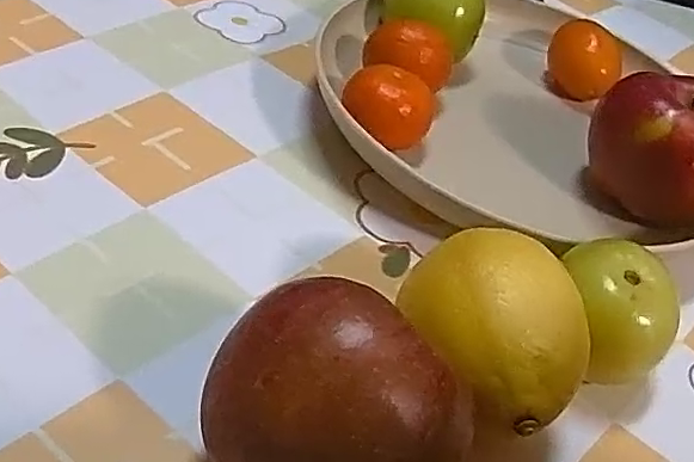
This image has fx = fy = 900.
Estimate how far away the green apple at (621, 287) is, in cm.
28.9
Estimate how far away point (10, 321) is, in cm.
26.8
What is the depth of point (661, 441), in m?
0.279
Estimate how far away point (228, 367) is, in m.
0.213
